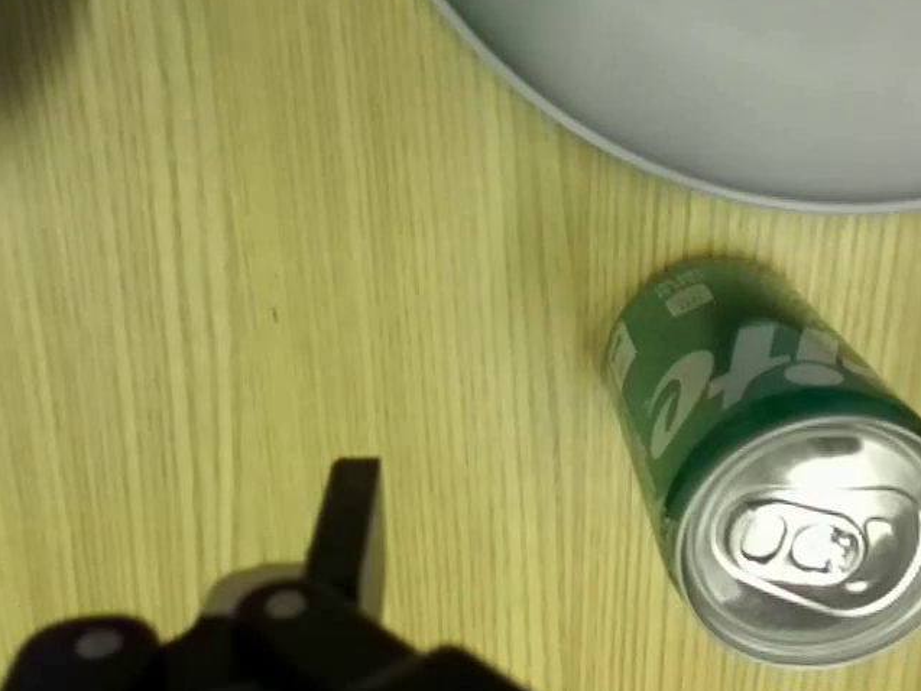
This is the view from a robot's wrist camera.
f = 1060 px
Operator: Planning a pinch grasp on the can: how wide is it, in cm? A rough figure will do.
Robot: ~6 cm.
